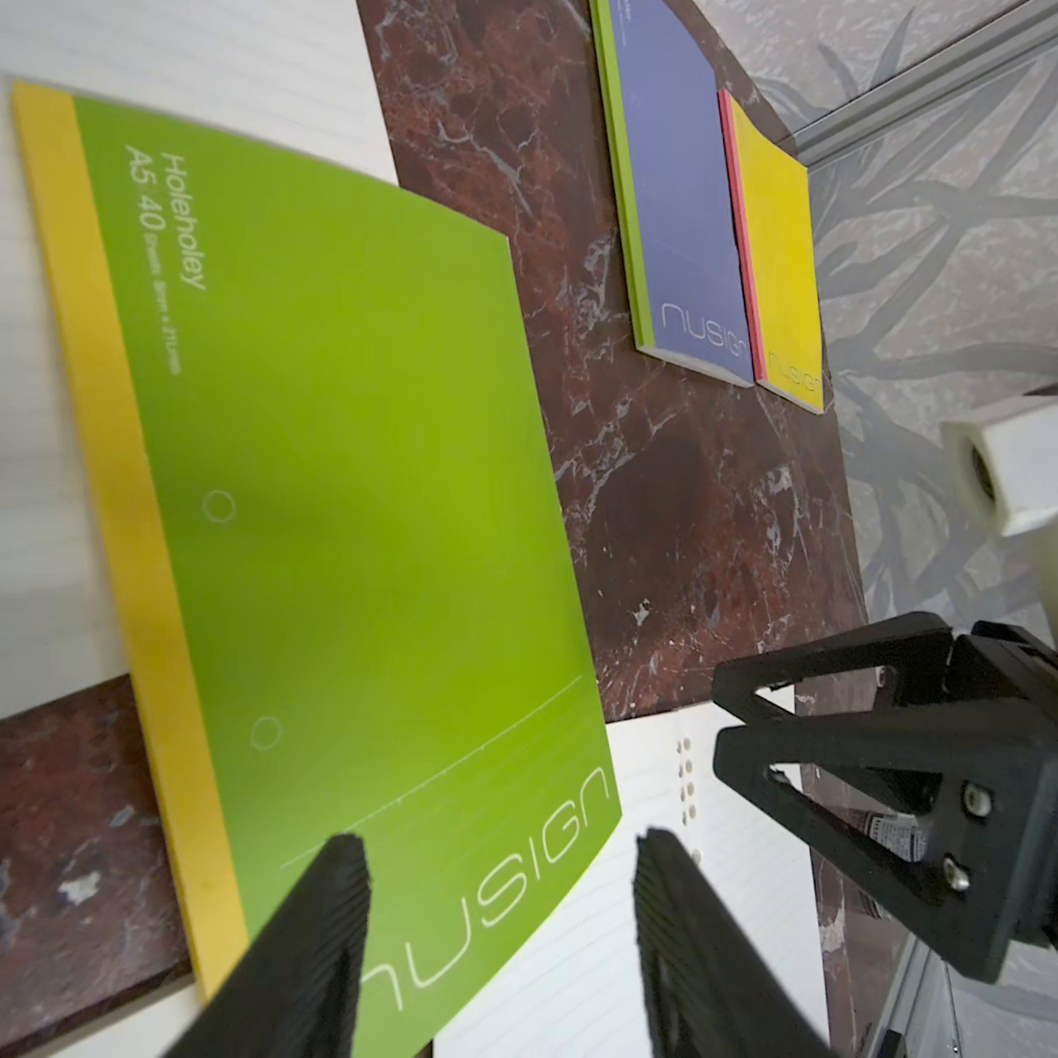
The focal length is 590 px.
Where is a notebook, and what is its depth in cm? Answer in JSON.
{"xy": [767, 178], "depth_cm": 47.4}
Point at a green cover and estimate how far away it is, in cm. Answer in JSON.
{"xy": [339, 406], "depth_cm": 15.7}
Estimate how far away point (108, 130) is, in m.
0.13
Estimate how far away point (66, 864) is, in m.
0.11
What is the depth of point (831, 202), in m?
0.65
